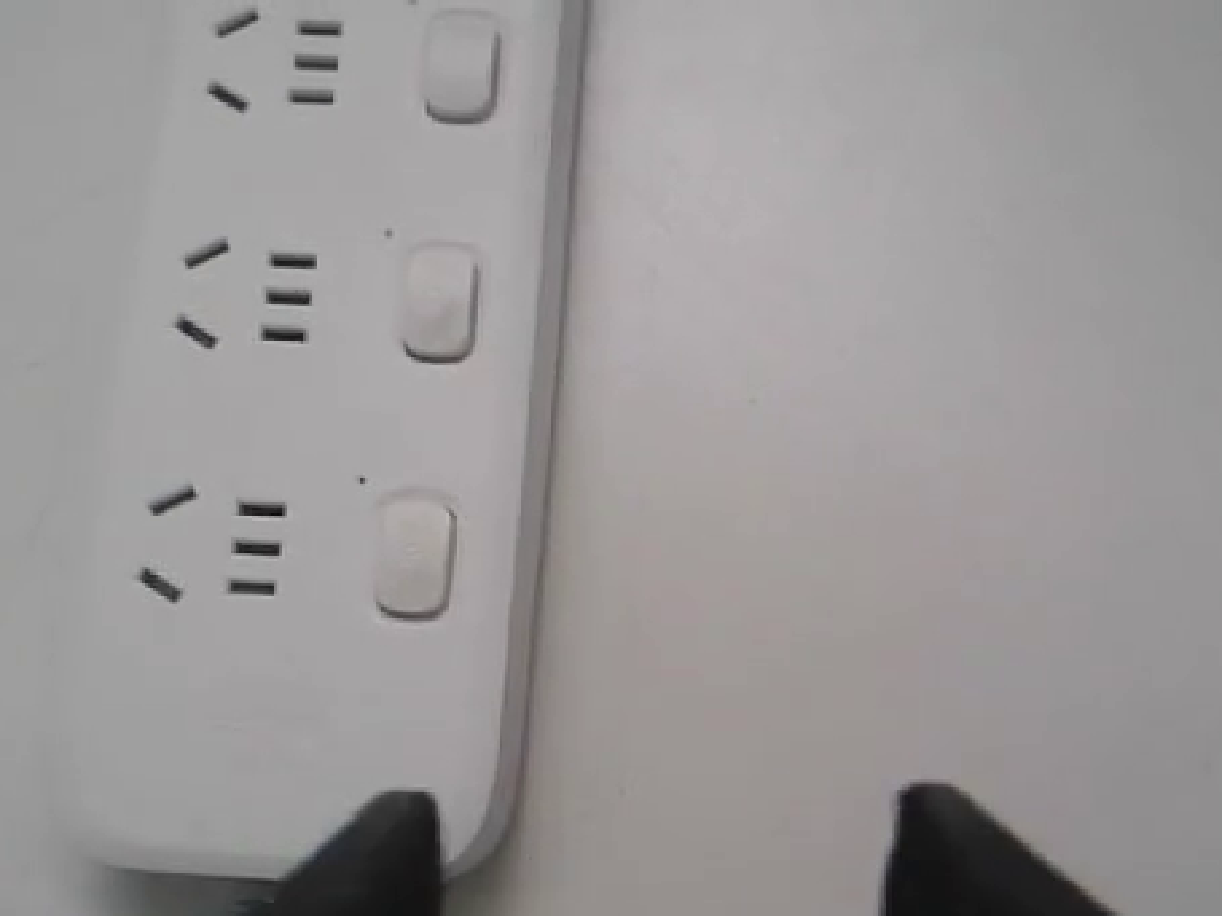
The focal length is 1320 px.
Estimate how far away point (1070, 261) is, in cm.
24.4
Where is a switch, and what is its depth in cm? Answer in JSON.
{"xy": [460, 52], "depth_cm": 22.4}
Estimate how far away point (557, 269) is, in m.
0.234
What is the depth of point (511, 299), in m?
0.217
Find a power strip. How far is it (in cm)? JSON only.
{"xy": [299, 643], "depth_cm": 20.5}
